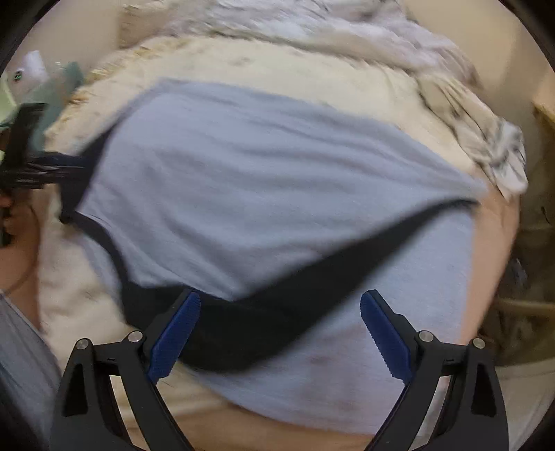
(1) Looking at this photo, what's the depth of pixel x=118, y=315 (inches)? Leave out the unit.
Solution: 5.8
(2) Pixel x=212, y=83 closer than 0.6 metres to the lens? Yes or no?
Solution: Yes
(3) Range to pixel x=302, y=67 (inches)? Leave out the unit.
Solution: 14.0
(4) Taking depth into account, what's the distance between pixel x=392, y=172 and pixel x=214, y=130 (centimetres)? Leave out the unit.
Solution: 22.4
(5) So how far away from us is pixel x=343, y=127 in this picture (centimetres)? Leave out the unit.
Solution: 24.4
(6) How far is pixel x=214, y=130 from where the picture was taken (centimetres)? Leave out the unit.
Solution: 24.6
